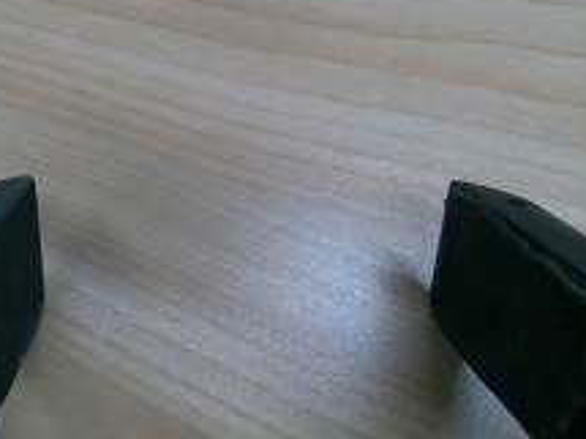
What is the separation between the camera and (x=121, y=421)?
9.3 centimetres

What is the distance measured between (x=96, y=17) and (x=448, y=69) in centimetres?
8.0

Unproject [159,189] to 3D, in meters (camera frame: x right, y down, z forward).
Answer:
(-0.026, -0.006, 0.113)

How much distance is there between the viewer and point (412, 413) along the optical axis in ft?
0.336

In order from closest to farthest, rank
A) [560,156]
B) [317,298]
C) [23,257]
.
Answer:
[23,257], [317,298], [560,156]

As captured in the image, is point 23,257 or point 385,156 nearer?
point 23,257

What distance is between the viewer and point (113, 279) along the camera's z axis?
104 mm

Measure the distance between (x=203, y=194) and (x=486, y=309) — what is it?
0.177ft

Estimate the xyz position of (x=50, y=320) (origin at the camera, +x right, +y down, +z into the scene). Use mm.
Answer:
(-42, 18, 98)

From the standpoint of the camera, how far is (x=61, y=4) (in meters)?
0.129

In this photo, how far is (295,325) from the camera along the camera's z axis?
0.346 feet

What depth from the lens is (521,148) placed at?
130 millimetres

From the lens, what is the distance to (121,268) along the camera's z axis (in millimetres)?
105

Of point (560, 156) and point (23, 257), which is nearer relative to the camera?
point (23, 257)

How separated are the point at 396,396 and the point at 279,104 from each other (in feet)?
0.201

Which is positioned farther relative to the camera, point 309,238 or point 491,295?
point 309,238

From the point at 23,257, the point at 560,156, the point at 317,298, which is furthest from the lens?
the point at 560,156

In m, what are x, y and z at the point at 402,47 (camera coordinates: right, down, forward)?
(0.024, -0.039, 0.138)

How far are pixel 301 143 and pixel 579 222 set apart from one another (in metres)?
0.055

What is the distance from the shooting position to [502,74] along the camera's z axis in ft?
0.453

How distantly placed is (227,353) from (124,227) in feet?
0.099

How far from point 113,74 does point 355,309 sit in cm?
7.0

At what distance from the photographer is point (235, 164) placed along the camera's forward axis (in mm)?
118
